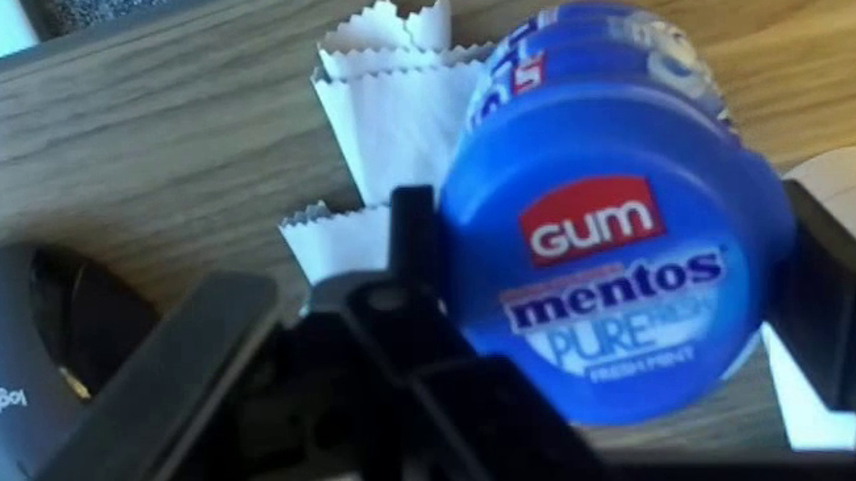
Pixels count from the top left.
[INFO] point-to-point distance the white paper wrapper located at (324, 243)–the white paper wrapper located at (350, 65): 0.052 metres.
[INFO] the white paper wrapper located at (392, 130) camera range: 0.252 metres.
